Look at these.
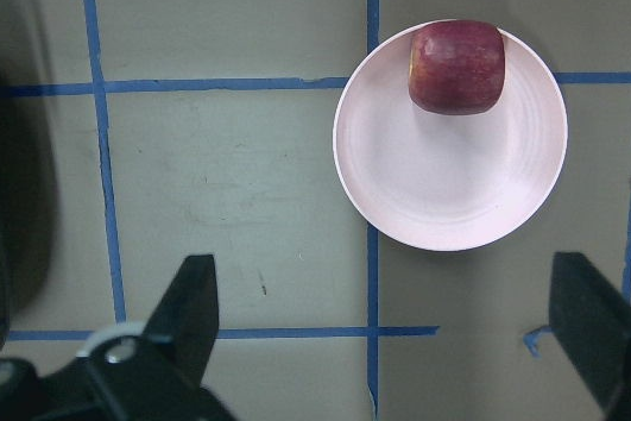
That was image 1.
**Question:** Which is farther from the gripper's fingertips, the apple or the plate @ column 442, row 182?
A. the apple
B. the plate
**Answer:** B

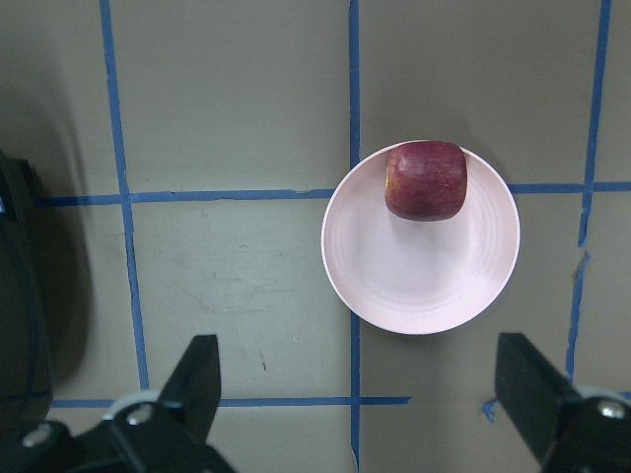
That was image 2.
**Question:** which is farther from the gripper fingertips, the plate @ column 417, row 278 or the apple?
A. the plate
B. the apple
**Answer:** A

